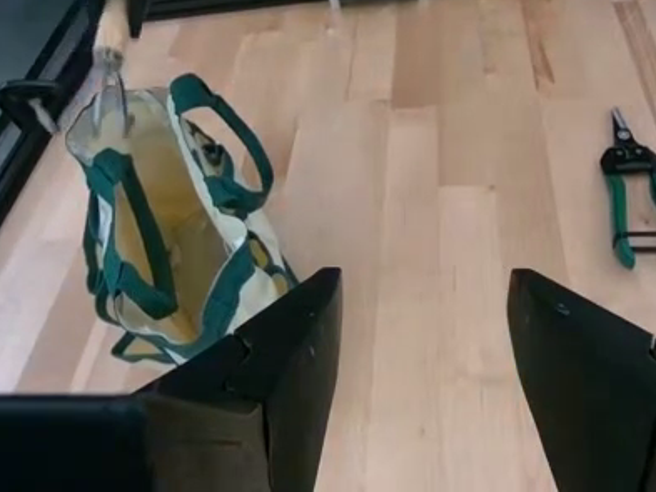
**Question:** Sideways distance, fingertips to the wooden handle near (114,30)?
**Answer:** Estimate: 0.151m left.

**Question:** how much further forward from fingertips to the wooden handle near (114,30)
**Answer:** 0.207m forward.

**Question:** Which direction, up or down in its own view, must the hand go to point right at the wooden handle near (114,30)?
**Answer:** Needs to go up.

